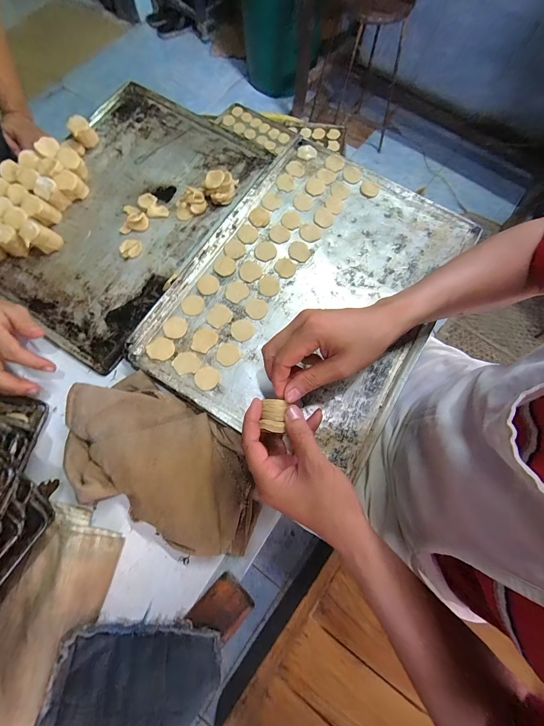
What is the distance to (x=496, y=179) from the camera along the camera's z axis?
1.585 m

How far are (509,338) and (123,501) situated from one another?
150.9cm

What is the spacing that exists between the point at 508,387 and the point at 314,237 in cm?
32.7

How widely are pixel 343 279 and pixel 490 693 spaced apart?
0.462 m

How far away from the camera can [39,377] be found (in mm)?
421

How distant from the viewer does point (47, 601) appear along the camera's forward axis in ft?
0.992

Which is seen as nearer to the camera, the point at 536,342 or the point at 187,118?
the point at 187,118

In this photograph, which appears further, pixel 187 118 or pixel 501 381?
pixel 187 118

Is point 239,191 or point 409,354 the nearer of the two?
point 409,354

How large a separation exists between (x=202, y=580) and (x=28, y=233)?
511 millimetres

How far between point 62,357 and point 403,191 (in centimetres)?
57.2

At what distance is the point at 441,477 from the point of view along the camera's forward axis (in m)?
0.310

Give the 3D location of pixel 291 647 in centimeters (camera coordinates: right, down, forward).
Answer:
(5.1, 76.0, 82.4)

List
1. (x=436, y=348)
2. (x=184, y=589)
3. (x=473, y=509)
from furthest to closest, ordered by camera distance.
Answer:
(x=436, y=348)
(x=184, y=589)
(x=473, y=509)

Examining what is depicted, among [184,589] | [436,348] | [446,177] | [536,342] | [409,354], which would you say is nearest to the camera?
[184,589]

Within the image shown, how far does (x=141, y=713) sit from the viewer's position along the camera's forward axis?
0.296m

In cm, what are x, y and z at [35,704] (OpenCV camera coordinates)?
(-21.5, 31.0, 27.9)

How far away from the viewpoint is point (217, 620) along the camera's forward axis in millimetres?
323

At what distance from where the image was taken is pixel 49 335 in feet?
1.414

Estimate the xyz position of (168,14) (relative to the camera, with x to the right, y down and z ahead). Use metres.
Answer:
(-0.614, -2.062, 1.827)

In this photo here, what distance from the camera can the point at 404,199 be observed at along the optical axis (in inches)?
19.38

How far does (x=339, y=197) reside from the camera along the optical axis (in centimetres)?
49.2

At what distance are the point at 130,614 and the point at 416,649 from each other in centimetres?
29.2
